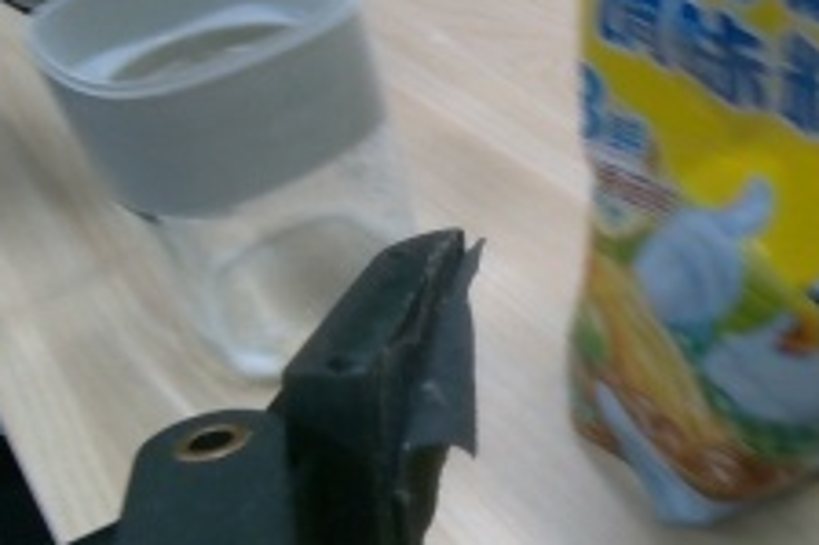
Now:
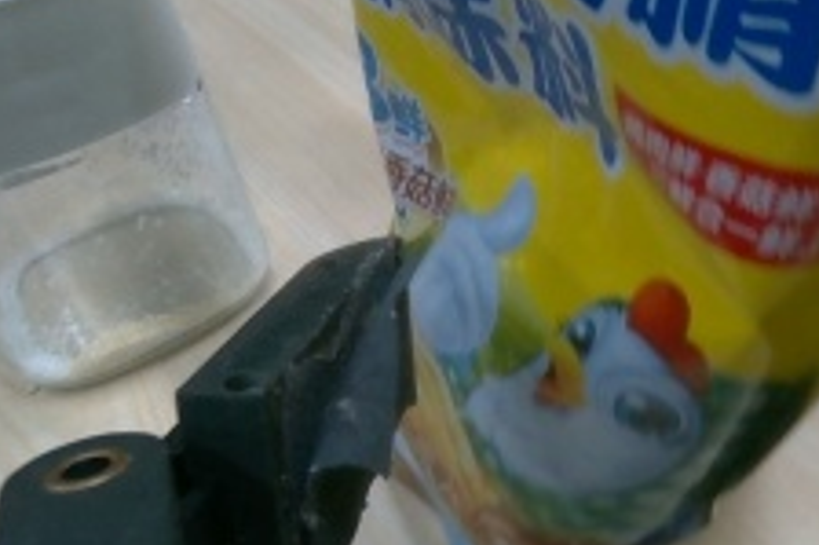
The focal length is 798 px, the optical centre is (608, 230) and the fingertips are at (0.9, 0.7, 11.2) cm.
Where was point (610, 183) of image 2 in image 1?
out of view
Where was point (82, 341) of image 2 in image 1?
[284, 341]
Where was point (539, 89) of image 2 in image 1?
[785, 111]
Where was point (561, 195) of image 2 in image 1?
[799, 190]
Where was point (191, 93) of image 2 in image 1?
[386, 120]
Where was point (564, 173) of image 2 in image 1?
[801, 173]
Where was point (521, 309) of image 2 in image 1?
[763, 280]
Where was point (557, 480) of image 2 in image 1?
[786, 414]
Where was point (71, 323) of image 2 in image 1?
[269, 325]
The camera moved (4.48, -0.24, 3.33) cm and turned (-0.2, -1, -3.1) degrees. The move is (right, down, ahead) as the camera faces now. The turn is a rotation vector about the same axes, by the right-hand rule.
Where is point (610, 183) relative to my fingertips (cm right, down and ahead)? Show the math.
Same point in image 1: out of view, so can't triangulate
Estimated depth ≈ 9.9 cm
Right of the camera = (x − centre x) × depth ÷ focal length = (610 − 608) × 9.9 ÷ 798 = 0.0 cm
Down from the camera = (y − centre y) × depth ÷ focal length = (183 − 230) × 9.9 ÷ 798 = -0.6 cm
Offset = (right, down, depth) − fingertips = (0.0, -0.6, 9.9) − (0.9, 0.7, 11.2) = (-0.9, -1.3, -1.3) cm
Is that point where the fingertips would close? maybe
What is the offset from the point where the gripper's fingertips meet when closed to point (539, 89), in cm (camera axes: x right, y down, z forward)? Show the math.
Same point in image 1: (785, 111)
Lens distortion: small
Without the rotation = (785, 111) rotated by (0.2, 1, 3.1) degrees = (806, 118)
Shift in x = 806 − 539 = 267 px
Pixels from centre = 806 − 608 = 198 px
Depth = (focal length × move right − pixels from centre × move ahead) ÷ shift = (798 × 4.48 − 198 × 3.33) ÷ 267 = (3575.04 − 659.34) ÷ 267 = 2915.7 ÷ 267 = 10.9 cm
Right of the camera = (x − centre x) × depth ÷ focal length = (539 − 608) × 10.9 ÷ 798 = -0.9 cm
Down from the camera = (y − centre y) × depth ÷ focal length = (89 − 230) × 10.9 ÷ 798 = -1.9 cm
Offset = (right, down, depth) − fingertips = (-0.9, -1.9, 10.9) − (0.9, 0.7, 11.2) = (-1.8, -2.6, -0.3) cm
Is that point where the fingertips would close? no
